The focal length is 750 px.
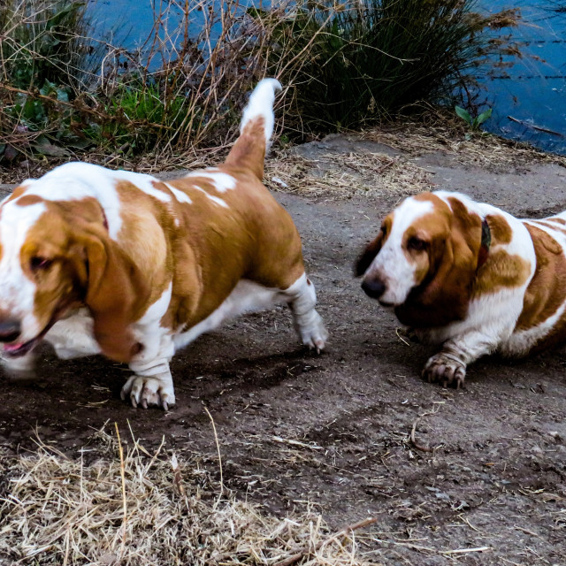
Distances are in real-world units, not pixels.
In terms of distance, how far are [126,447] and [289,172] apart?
4.23 metres

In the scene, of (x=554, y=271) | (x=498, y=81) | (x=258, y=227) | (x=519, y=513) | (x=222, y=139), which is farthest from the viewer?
(x=498, y=81)

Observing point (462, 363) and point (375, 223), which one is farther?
point (375, 223)

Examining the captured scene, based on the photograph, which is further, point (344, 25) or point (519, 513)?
point (344, 25)

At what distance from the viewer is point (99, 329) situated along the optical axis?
89.9 inches

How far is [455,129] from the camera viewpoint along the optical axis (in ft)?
26.2

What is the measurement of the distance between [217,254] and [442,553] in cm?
129

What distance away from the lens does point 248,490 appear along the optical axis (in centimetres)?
229

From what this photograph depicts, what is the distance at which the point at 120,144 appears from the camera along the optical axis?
6.38 m

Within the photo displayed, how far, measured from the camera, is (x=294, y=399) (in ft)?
9.82

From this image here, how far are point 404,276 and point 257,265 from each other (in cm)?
64

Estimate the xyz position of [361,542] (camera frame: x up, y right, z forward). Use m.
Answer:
(-0.74, 0.22, 2.12)

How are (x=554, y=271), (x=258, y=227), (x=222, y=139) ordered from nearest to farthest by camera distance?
(x=258, y=227), (x=554, y=271), (x=222, y=139)

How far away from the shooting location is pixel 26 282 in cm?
201

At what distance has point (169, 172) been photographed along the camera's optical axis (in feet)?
19.5

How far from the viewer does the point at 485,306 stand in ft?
11.1

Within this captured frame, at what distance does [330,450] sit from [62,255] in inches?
46.4

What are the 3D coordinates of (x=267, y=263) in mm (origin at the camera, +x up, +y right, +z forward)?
(78, -64, 3072)

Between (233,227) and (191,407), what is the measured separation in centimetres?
70

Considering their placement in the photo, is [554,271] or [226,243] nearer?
[226,243]

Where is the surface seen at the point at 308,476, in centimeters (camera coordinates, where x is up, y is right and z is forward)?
(-63, 8, 245)

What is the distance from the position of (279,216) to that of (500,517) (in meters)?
1.45

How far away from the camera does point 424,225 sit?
3156 millimetres
